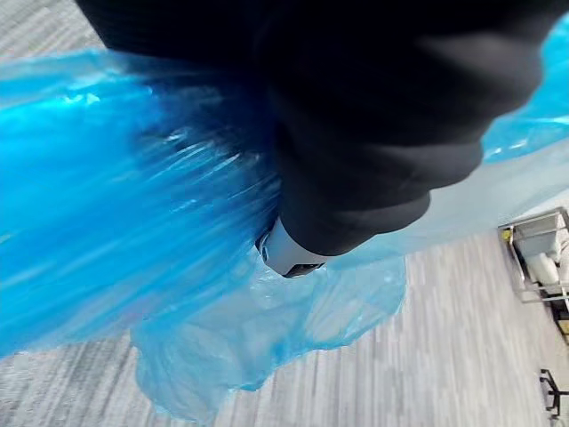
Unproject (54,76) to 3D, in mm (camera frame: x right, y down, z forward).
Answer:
(-72, -44, 81)

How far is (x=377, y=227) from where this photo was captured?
0.099 metres

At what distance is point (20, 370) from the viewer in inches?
15.46

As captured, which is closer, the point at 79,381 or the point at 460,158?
the point at 460,158

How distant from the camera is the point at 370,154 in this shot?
0.239 ft

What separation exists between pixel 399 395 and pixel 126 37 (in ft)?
4.236

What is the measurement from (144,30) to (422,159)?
0.092 m

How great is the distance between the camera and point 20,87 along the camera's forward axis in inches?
2.95

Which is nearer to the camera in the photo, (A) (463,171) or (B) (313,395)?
(A) (463,171)

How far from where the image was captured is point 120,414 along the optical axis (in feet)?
1.504

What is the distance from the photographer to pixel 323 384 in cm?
80.7

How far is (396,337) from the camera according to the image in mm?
1139

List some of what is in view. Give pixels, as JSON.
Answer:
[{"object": "bag", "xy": [134, 231]}]

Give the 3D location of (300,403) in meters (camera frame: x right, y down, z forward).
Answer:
(0.024, 0.492, 0.735)

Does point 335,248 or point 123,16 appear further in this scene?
point 335,248

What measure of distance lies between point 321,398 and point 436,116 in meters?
0.905

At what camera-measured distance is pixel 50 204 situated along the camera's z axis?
0.335 ft

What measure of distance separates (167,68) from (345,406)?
39.45 inches
